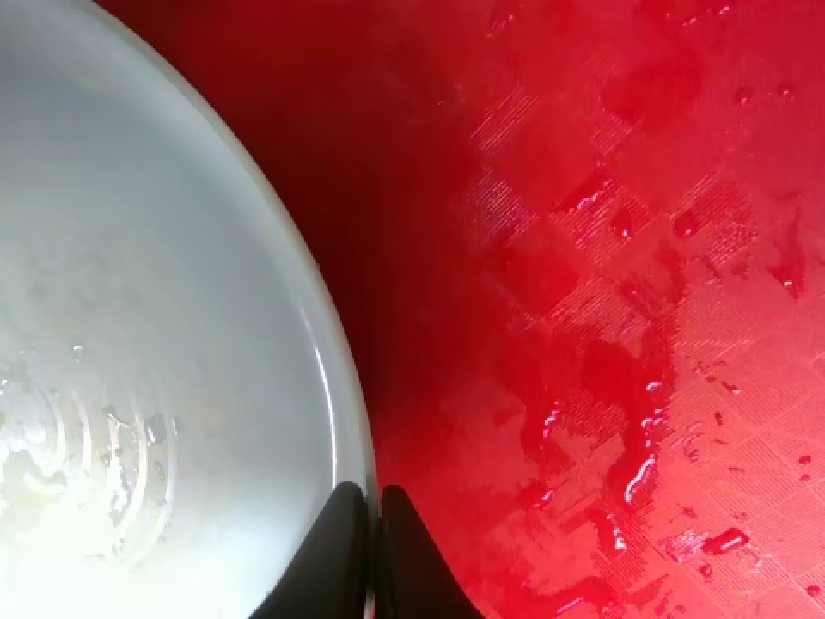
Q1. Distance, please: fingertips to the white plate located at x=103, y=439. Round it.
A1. Approximately 6 centimeters.

